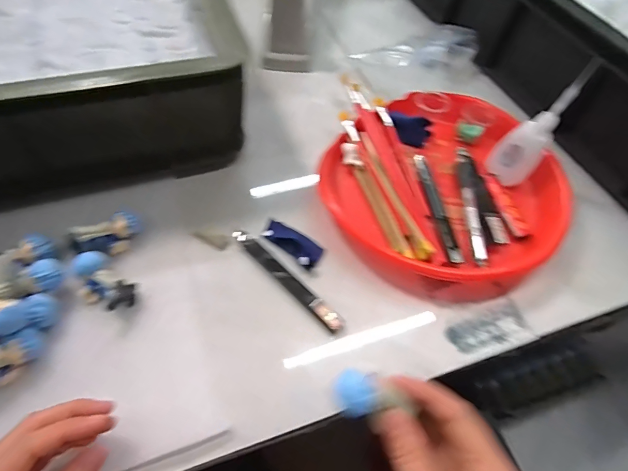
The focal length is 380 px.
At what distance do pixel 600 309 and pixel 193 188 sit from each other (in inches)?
16.34

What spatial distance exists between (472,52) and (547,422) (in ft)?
1.719

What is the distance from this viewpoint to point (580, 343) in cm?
60.5

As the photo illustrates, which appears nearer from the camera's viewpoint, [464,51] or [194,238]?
[194,238]

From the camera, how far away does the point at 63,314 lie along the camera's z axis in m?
0.310

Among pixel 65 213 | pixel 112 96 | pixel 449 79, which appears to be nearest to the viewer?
pixel 112 96

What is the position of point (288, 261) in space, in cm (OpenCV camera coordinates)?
(-2.5, 2.5, 36.2)

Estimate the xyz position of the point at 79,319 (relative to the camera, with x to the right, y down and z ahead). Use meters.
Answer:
(-0.200, 0.072, 0.313)

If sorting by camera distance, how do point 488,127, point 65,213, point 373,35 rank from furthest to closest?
point 373,35
point 488,127
point 65,213

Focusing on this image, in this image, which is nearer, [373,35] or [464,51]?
[464,51]

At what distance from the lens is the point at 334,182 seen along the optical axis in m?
0.411

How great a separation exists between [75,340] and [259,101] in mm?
326

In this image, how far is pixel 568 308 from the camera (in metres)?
0.367

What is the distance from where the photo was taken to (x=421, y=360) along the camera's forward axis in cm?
32.8

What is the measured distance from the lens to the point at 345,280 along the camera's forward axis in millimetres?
364

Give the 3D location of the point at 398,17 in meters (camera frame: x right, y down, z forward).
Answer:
(0.139, -0.363, 0.652)

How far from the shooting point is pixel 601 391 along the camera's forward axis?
1.859ft

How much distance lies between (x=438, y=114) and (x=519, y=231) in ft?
0.525

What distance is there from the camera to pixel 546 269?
0.382 meters

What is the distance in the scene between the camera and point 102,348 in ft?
0.991

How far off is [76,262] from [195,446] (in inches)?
7.19

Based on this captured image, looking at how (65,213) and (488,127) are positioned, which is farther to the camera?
(488,127)

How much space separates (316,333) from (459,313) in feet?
0.437
